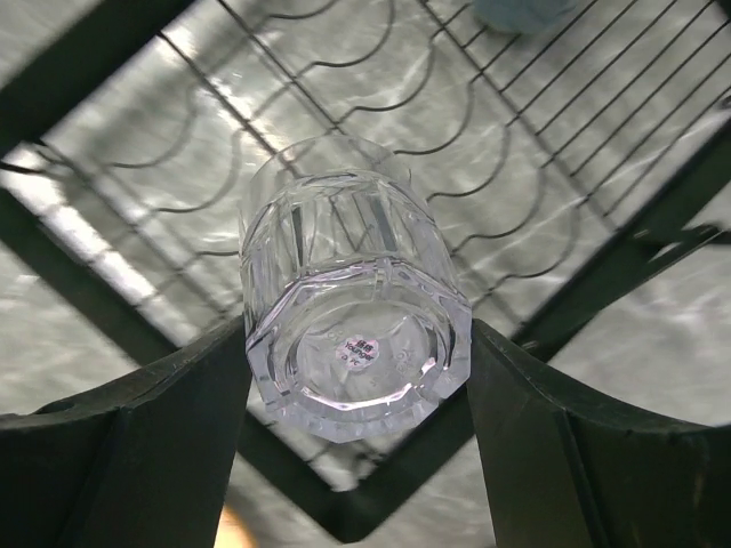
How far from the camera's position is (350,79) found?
0.288 metres

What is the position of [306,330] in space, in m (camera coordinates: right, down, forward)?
(-0.019, 0.016, 0.125)

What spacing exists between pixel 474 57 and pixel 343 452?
0.281 meters

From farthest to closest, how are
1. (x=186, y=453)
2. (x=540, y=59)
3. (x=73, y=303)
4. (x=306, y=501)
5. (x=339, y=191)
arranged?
(x=540, y=59)
(x=306, y=501)
(x=73, y=303)
(x=339, y=191)
(x=186, y=453)

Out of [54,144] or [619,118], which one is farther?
[619,118]

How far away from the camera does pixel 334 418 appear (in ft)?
0.430

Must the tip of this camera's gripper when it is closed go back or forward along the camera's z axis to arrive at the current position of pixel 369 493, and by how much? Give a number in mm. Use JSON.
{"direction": "forward", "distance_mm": 119}

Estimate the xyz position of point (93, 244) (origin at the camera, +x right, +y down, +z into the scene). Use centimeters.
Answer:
(-17.5, -1.7, 27.7)

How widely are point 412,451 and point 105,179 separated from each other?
252mm

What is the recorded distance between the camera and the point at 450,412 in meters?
0.278

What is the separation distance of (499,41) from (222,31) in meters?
0.179

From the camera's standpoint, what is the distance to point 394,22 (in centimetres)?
28.8

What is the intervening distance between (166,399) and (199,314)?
0.215 meters

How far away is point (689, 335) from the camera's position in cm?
33.7

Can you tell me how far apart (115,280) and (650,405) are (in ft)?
1.276

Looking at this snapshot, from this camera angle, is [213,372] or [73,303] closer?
[213,372]

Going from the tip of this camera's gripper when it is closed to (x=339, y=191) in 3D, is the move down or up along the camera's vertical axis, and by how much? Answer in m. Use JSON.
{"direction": "up", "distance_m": 0.045}

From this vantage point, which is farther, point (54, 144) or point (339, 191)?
point (54, 144)

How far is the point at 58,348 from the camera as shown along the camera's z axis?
0.280 meters

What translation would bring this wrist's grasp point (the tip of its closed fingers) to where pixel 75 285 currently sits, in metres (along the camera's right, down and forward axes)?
(-0.149, -0.011, 0.081)

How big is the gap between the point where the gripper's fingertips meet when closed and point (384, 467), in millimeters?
168

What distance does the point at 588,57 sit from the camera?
0.304 m

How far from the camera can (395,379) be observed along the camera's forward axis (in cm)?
13.3

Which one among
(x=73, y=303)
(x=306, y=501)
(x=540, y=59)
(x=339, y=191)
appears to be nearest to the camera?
(x=339, y=191)

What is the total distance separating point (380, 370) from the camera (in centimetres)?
13.2

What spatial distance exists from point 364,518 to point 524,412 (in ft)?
0.662

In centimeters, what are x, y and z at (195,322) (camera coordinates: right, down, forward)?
(-11.5, 3.3, 28.9)
